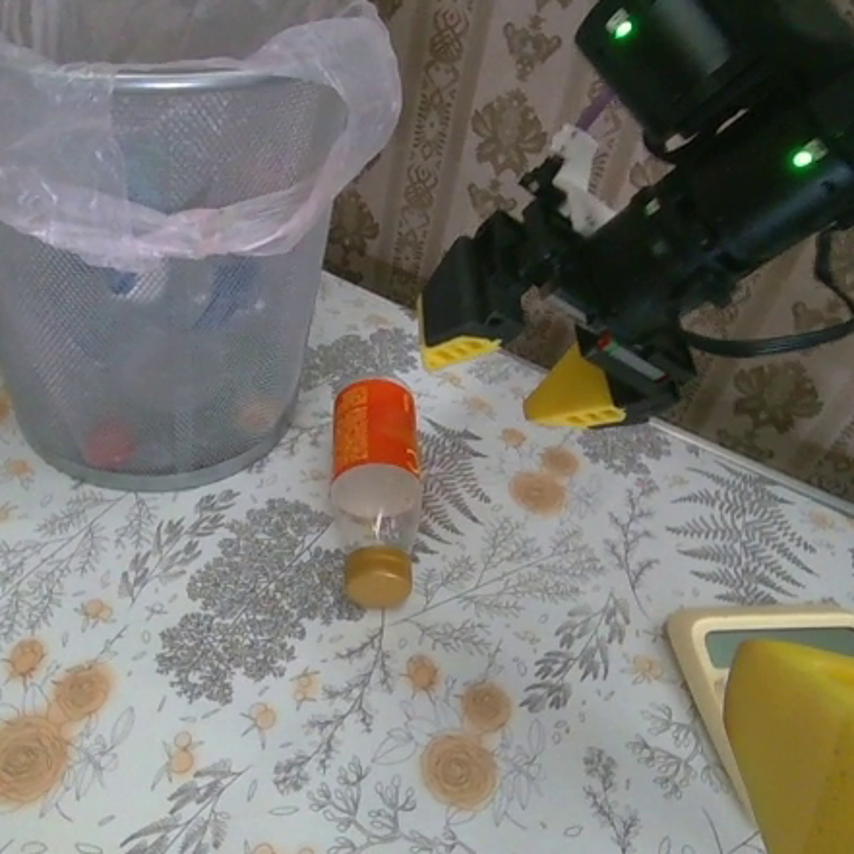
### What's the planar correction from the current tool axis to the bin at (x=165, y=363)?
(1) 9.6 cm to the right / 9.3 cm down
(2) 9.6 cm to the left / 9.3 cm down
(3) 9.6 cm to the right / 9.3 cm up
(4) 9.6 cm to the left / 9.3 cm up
(2) 9.6 cm to the left / 9.3 cm down

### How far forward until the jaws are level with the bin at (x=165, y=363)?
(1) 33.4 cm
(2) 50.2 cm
(1) 33.4 cm

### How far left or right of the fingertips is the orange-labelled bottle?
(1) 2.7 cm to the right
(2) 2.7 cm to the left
(1) 2.7 cm to the right

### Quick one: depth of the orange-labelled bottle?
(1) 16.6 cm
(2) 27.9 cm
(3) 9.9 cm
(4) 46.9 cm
(4) 46.9 cm

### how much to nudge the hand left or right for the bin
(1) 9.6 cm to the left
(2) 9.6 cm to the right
(1) 9.6 cm to the left

